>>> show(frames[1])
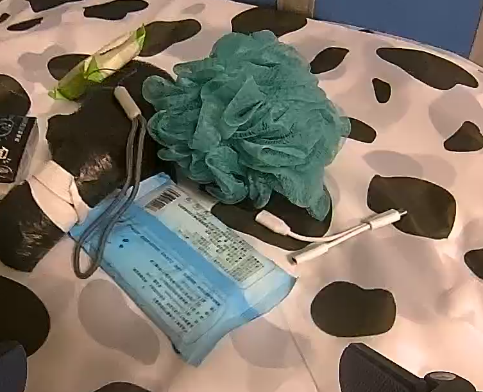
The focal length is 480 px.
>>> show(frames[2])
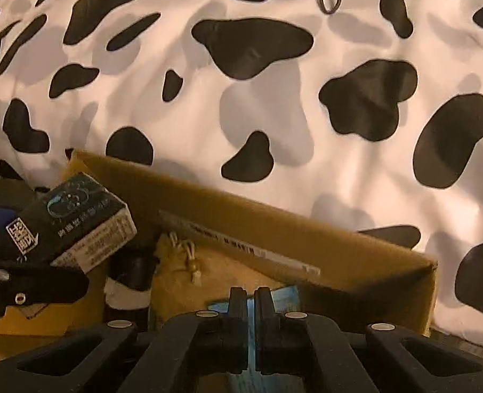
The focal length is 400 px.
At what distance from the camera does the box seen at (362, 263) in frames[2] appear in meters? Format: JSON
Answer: {"answer_m": 0.218}
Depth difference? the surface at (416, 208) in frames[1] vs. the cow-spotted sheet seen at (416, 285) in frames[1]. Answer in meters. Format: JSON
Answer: {"answer_m": 0.060}
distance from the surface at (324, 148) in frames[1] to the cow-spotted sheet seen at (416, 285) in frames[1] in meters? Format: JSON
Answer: {"answer_m": 0.100}
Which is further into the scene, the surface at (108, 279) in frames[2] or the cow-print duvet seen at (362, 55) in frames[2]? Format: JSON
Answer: {"answer": "surface at (108, 279) in frames[2]"}
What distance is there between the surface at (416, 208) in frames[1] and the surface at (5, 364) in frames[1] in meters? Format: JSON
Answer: {"answer_m": 0.291}
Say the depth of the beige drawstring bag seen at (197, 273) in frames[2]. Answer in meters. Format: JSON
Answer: {"answer_m": 0.357}
